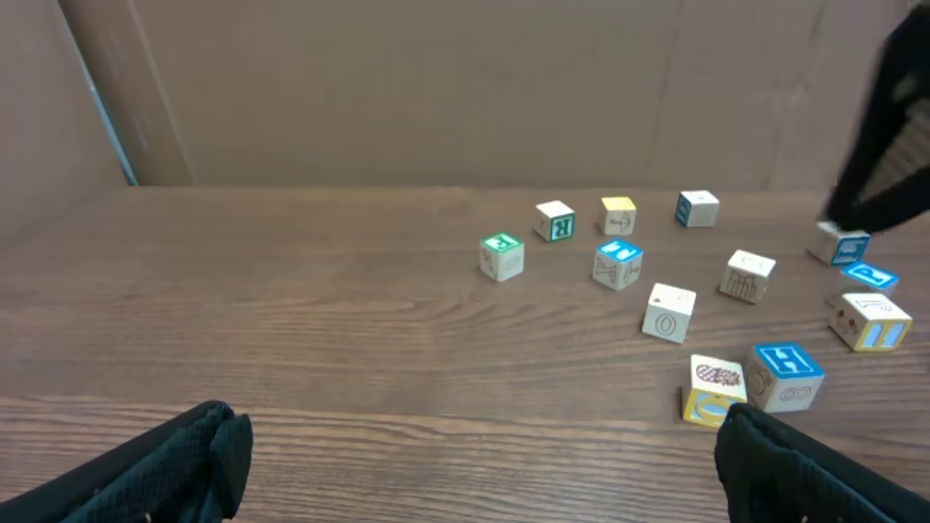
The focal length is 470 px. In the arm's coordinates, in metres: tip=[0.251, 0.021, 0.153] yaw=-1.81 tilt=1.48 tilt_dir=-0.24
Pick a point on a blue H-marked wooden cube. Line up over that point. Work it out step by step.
Blue H-marked wooden cube: pixel (786, 374)
Where the gripper would land: below the image
Error right in the image ≈ 0.192 m
Error up in the image ≈ 0.142 m
Image right, in the arm's axes = (cos(yaw), sin(yaw)) = (cos(-1.81), sin(-1.81)) = (-0.237, -0.972)
Image up, in the arm's axes = (-sin(yaw), cos(yaw)) = (0.972, -0.237)
Move = error right · image right + error up · image up = 0.192 · (-0.237, -0.972) + 0.142 · (0.972, -0.237) = (0.093, -0.220) m
Target = tip + move = (0.251, 0.021) + (0.093, -0.220) = (0.344, -0.199) m
Distance to move = √(0.093² + (-0.220)²) = 0.239 m
Lined up before the move (within 0.02 m)? 0.239 ≥ 0.02, so no
